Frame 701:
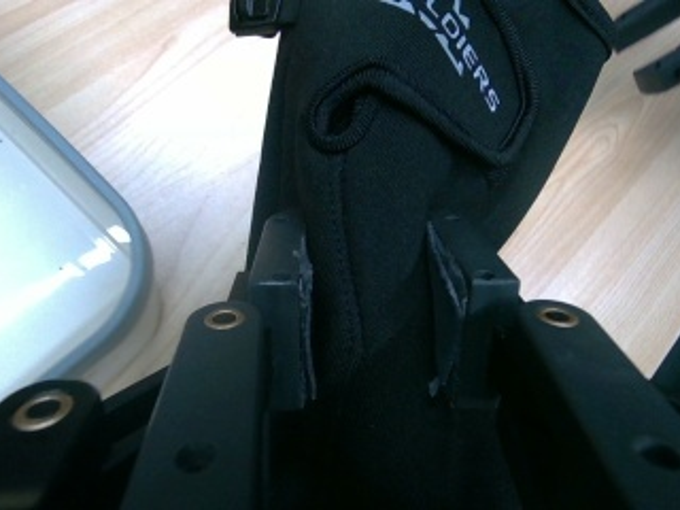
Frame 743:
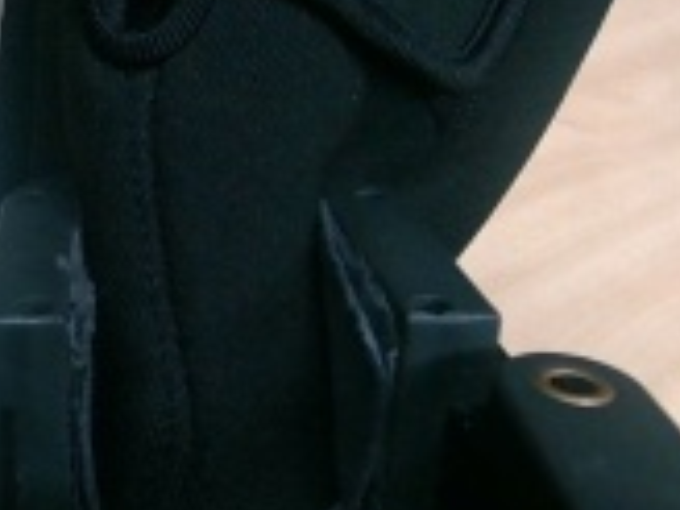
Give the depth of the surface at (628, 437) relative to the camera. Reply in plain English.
73 mm or so.
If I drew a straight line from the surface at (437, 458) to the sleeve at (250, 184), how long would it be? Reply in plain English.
~32 mm
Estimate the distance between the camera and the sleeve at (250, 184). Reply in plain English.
It's roughly 93 mm from the lens.
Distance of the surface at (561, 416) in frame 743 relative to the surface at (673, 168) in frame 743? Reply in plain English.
It's about 301 mm.
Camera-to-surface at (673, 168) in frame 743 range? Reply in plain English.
It's 356 mm away.
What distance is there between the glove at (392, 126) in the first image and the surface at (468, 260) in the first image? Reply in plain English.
It comes to 31 mm.
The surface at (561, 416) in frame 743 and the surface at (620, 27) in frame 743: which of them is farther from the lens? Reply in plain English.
The surface at (620, 27) in frame 743 is the more distant one.
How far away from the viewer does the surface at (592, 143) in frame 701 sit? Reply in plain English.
Depth: 325 mm.
